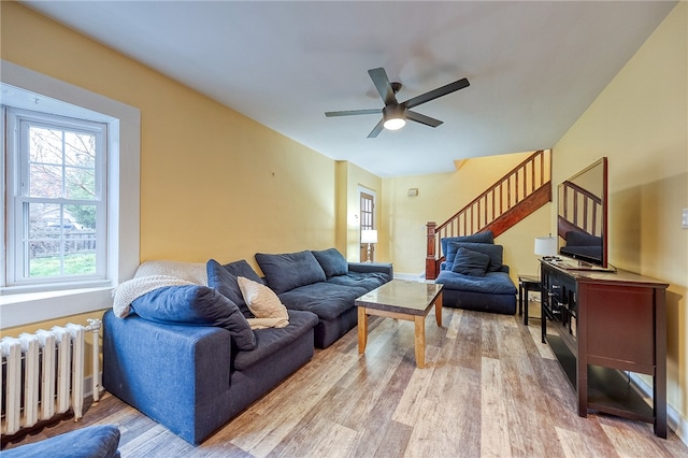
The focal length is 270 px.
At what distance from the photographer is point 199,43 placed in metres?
1.92

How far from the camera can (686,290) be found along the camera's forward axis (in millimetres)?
1557

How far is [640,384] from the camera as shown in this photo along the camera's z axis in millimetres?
1956

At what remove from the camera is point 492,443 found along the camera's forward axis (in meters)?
1.48

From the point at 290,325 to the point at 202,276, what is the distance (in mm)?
876

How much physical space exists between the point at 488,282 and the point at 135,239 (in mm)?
4109

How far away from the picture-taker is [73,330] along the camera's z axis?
5.41ft

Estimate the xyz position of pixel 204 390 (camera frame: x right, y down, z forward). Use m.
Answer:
(-0.76, 0.89, 1.48)

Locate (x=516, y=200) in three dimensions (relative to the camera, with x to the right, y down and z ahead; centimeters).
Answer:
(325, -54, 506)

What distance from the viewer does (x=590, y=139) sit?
9.53 feet

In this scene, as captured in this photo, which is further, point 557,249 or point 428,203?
point 428,203

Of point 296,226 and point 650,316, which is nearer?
point 650,316

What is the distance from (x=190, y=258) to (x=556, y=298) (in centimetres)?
332

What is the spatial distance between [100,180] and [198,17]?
56.3 inches

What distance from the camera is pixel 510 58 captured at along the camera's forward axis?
2.08 metres

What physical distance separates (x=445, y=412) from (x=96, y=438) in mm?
1778

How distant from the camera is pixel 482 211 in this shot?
18.6ft

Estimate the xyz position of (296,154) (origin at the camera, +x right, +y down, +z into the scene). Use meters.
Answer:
(-0.72, -1.12, 4.03)

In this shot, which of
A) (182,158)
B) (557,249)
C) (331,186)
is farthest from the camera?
(331,186)

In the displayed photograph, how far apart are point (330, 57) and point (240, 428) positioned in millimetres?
2601

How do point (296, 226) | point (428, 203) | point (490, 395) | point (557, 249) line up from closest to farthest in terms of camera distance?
point (490, 395) → point (557, 249) → point (296, 226) → point (428, 203)

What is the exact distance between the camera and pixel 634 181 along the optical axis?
208 centimetres
